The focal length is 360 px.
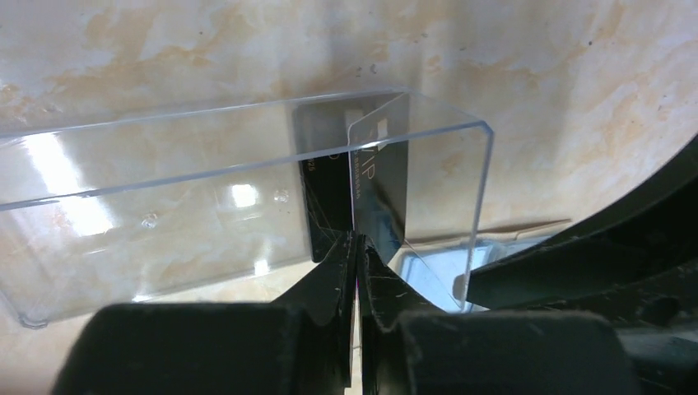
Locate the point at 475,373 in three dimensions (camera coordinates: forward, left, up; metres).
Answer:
(0.030, -0.010, -0.015)

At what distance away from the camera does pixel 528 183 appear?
22.8cm

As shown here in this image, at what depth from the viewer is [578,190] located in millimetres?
248

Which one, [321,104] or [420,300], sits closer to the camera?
[420,300]

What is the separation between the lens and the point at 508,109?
195mm

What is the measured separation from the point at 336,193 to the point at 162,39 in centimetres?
8.9

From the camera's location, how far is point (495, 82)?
0.184 m

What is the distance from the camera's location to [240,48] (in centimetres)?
13.9

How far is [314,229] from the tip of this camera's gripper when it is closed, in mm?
34

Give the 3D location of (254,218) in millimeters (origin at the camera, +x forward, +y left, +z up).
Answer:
(177, 50, -10)

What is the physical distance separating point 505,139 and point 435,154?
46 mm

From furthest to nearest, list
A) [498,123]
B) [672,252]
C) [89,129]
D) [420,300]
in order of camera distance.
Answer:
1. [498,123]
2. [89,129]
3. [672,252]
4. [420,300]

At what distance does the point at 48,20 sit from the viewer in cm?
11.6

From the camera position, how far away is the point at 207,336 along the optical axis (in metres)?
0.032

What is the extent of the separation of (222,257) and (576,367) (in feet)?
0.576

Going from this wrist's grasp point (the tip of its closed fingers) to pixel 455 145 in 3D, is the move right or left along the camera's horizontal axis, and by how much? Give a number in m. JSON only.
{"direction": "right", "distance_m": 0.055}

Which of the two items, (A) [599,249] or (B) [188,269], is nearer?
(A) [599,249]

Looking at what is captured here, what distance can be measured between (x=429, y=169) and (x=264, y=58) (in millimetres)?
103

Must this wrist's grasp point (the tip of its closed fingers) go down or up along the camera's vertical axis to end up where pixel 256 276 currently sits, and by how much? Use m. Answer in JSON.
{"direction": "down", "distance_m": 0.024}

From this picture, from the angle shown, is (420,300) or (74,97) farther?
(74,97)

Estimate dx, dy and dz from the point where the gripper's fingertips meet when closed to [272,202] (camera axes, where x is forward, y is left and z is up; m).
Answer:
(0.026, 0.041, 0.017)

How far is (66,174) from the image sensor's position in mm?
140

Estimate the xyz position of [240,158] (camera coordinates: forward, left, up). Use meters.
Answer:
(0.160, 0.051, 0.018)

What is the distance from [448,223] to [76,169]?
190mm

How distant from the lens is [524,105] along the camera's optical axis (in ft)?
0.648

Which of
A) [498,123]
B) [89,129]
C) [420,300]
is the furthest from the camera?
[498,123]

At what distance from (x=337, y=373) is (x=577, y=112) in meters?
0.223
